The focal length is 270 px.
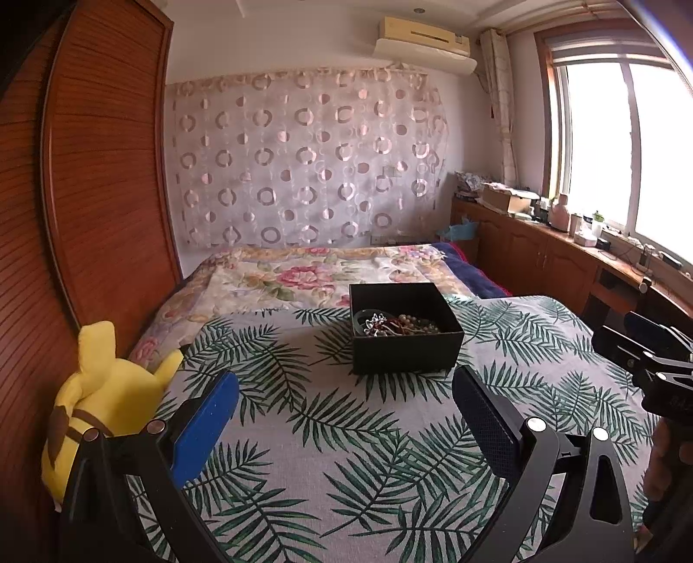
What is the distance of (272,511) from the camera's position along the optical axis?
6.13 inches

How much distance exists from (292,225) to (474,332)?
1930 mm

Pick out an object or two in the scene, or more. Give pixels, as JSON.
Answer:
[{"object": "square black cardboard box", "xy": [404, 329]}]

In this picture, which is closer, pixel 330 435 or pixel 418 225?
pixel 330 435

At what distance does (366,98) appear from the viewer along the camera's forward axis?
167.5 centimetres

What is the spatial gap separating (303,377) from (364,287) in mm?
156

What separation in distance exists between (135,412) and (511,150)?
2.613 m

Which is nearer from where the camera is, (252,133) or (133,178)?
(133,178)

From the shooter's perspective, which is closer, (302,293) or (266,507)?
(266,507)

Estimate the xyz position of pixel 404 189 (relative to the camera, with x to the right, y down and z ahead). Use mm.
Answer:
(485, -872, 2062)

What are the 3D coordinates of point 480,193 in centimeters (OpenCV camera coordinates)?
(106.8, -80.5, 181.5)

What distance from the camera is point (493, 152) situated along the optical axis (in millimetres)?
1827

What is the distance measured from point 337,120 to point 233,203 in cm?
105.1

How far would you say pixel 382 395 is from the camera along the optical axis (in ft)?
0.899

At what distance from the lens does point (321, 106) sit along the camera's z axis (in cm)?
166.9

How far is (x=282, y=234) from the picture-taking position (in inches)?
82.76

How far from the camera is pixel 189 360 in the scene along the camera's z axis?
0.312 meters

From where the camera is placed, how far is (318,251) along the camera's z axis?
4.814 feet
